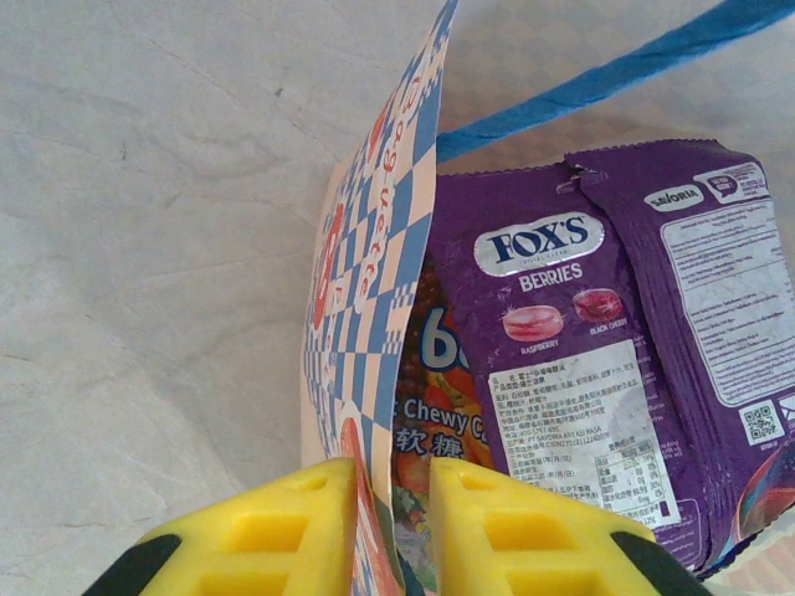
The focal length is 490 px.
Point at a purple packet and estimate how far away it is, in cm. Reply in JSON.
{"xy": [584, 425], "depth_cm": 15.2}
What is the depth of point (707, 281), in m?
0.16
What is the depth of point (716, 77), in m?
0.15
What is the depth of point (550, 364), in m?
0.15
